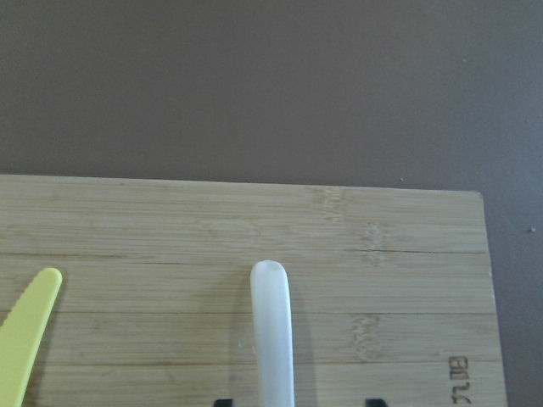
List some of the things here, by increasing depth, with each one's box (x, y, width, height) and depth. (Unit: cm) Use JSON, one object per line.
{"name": "yellow-green plastic knife", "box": [0, 268, 62, 139], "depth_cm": 17.0}
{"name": "white plastic handle", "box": [251, 260, 43, 147], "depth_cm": 17.6}
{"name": "bamboo cutting board", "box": [0, 176, 506, 231], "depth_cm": 19.7}

